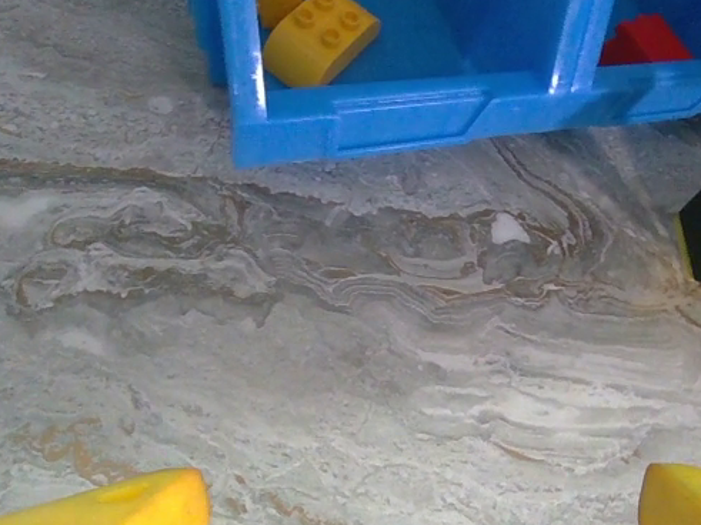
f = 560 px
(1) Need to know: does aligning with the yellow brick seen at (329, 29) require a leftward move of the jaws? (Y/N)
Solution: Y
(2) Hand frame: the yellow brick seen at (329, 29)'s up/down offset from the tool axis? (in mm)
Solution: up: 68
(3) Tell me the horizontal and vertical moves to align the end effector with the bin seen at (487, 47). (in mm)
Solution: right: 34, up: 59
